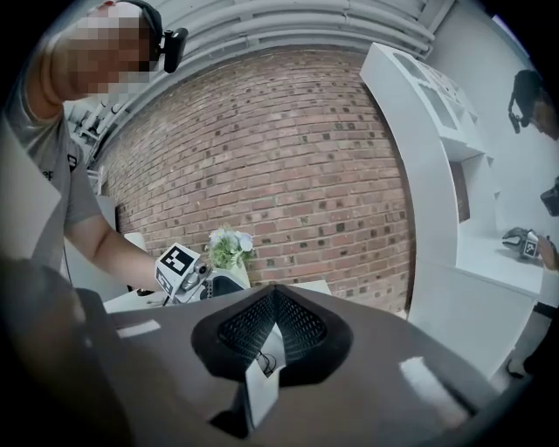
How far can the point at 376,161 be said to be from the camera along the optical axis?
573mm

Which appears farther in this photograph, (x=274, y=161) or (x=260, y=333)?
(x=274, y=161)

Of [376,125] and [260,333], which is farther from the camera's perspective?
[376,125]

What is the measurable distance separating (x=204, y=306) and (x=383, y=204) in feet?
2.582

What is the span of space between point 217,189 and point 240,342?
71.2 cm

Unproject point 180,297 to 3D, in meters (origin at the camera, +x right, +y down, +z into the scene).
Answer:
(-0.191, 0.145, 0.198)

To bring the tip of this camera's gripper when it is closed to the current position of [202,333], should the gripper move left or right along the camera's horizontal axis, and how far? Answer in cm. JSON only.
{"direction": "left", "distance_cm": 2.5}

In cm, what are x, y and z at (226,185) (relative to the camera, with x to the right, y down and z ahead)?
(-27.6, -19.0, 64.9)

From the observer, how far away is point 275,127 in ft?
2.030

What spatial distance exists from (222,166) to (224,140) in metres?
0.157

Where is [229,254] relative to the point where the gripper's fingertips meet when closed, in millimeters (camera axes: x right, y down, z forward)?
(-158, 54, 306)

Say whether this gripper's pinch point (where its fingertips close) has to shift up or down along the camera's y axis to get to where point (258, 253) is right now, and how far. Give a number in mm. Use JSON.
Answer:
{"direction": "down", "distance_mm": 105}

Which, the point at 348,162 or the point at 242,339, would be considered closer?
the point at 242,339

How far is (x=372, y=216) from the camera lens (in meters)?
0.585

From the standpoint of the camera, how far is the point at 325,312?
0.200 ft

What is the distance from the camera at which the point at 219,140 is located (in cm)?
64.9

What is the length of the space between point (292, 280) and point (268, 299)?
1.942ft

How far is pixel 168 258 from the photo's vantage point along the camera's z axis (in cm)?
20.5

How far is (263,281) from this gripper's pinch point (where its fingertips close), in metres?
0.598

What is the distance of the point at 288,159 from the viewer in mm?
617

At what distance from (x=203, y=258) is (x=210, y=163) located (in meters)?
0.536

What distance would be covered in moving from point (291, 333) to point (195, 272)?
0.801 ft

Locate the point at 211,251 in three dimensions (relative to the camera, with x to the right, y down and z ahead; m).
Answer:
(-0.221, 0.095, 0.398)

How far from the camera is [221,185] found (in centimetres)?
65.2

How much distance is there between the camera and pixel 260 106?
0.624m
